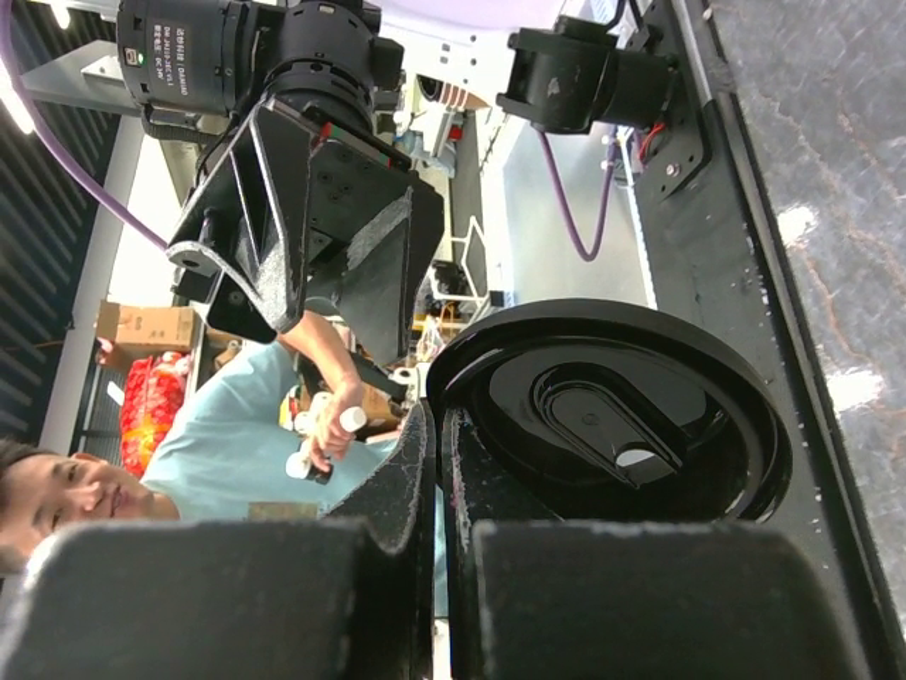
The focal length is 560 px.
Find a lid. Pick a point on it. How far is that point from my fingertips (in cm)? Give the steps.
Where the fingertips would meet: at (443, 418), depth ≈ 14.9 cm
Lid: at (617, 410), depth ≈ 15.1 cm
Ahead = object depth - fingertip depth = 15.1 - 14.9 = 0.2 cm
Right of the fingertips ≈ 4.8 cm
Down from the fingertips ≈ -0.2 cm
Distance = √(ahead² + right² + down²) = √(0.2² + 4.8² + (-0.2)²) = 4.8 cm
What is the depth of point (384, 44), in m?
0.291
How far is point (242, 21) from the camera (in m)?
0.267
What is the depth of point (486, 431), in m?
0.159
